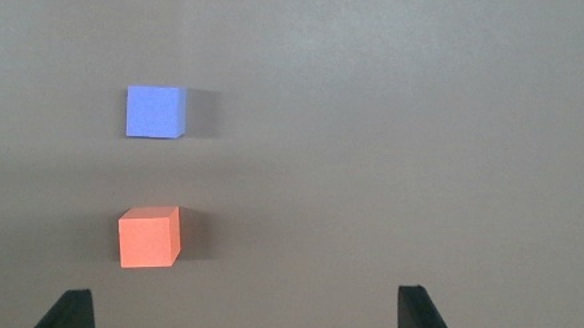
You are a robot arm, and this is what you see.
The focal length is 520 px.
With y measured downward from the top of the image, whose center has the lower y number, the blue block at 154,107 or the orange block at 148,230?
=> The blue block
Cropping away the lower part of the picture bit by bit, which of the orange block at 148,230 or the blue block at 154,107 is the last to remain?
=> The blue block
